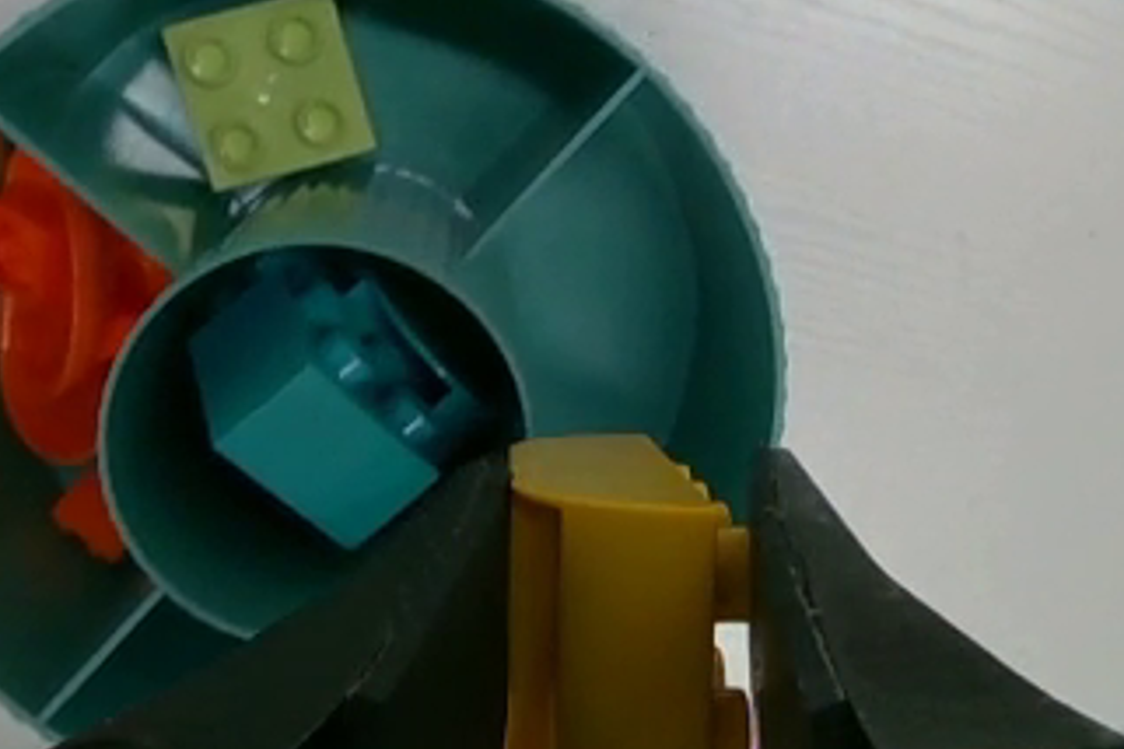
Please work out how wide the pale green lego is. 3.2 cm.
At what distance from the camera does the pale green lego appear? 25.5 cm.
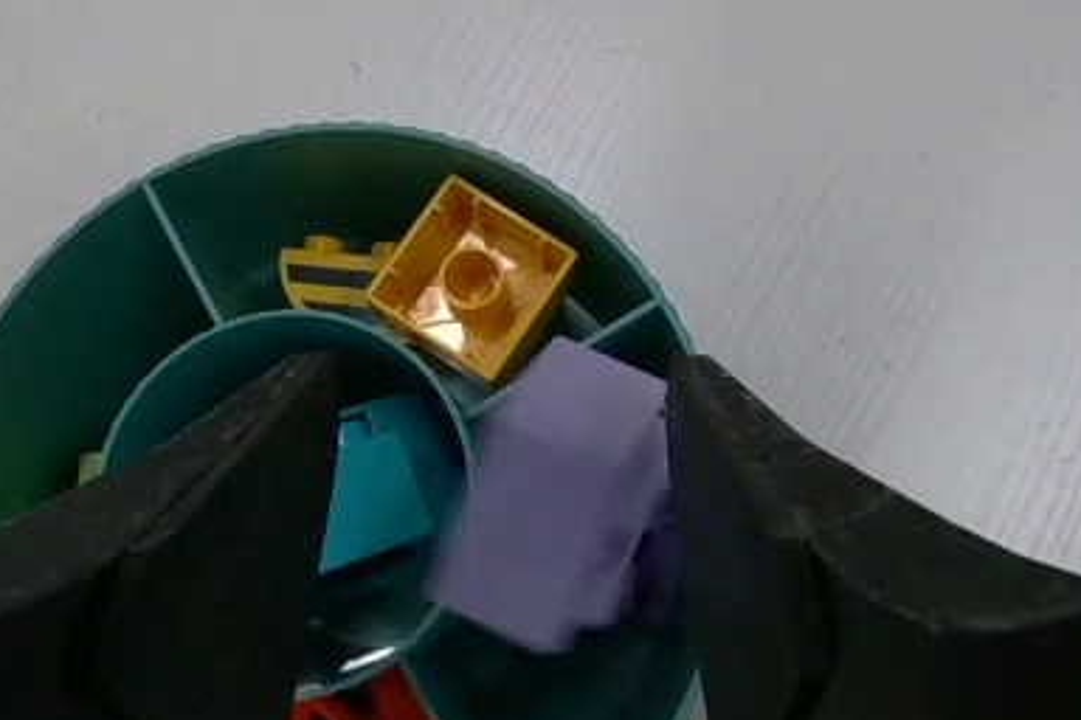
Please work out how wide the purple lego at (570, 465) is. 3.1 cm.
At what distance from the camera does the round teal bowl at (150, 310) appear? 24.9 cm.
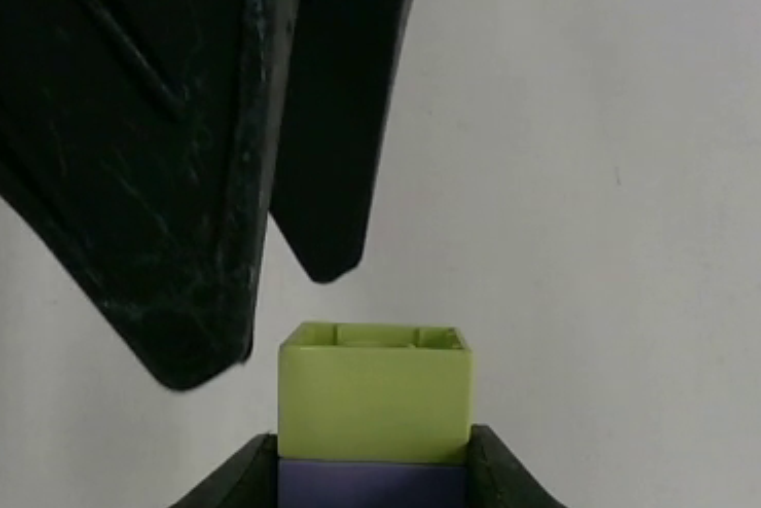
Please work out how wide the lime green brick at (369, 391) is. 3.1 cm.
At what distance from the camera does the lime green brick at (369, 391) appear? 13.3 cm.
